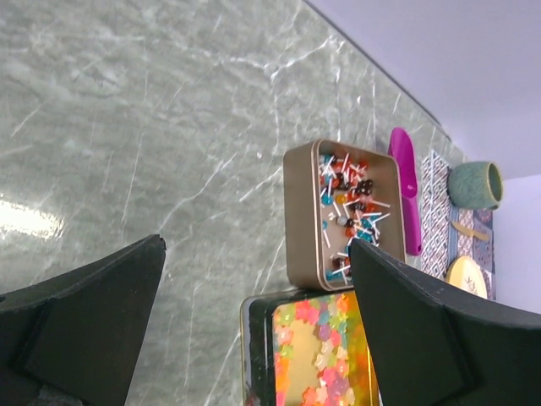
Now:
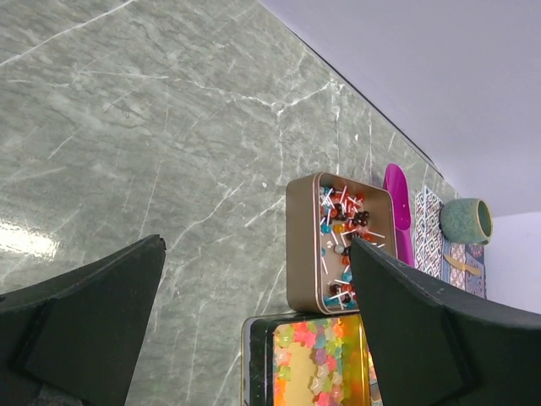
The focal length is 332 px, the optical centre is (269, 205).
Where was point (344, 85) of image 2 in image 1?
[344, 42]
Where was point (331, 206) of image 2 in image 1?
[333, 176]
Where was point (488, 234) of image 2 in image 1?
[498, 199]
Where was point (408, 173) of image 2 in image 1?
[414, 137]
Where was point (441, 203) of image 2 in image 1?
[449, 168]
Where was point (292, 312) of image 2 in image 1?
[294, 289]
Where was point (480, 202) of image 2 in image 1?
[491, 165]
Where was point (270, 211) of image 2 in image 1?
[267, 183]
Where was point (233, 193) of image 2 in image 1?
[225, 166]
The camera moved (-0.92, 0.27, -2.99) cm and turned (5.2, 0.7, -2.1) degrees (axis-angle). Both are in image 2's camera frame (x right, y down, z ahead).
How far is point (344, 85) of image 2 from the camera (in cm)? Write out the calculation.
Same point in image 1: (344, 42)
Lens distortion: small
Without the rotation = (344, 42) rotated by (-5.2, -0.7, 2.1) degrees = (342, 81)
Shift in y = 81 - 85 = -4 px, too small to triangulate
Depth by eye ≈ 61.3 cm
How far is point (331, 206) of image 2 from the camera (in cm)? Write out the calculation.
Same point in image 1: (333, 176)
Lens distortion: small
Without the rotation = (333, 176) rotated by (-5.2, -0.7, 2.1) degrees = (329, 209)
Shift in y = 209 - 206 = 3 px, too small to triangulate
Depth by eye ≈ 51.8 cm
